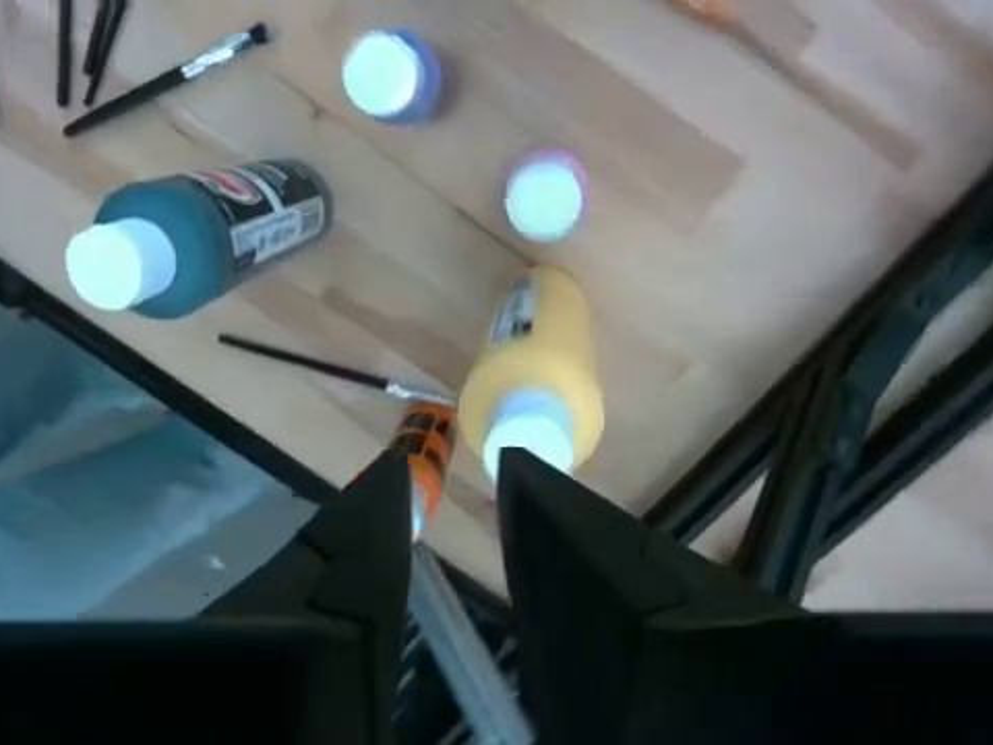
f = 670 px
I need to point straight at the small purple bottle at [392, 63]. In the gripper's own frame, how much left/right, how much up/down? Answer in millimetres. 15mm to the left, 73mm up
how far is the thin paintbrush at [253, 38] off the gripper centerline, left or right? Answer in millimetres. 85mm to the left
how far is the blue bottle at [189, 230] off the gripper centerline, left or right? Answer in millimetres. 84mm to the left
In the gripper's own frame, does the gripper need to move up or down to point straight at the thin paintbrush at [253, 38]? up
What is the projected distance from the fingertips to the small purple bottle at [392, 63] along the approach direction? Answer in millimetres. 158mm
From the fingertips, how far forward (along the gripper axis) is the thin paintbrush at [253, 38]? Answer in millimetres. 268mm
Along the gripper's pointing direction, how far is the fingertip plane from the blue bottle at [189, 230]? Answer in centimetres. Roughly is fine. 14cm
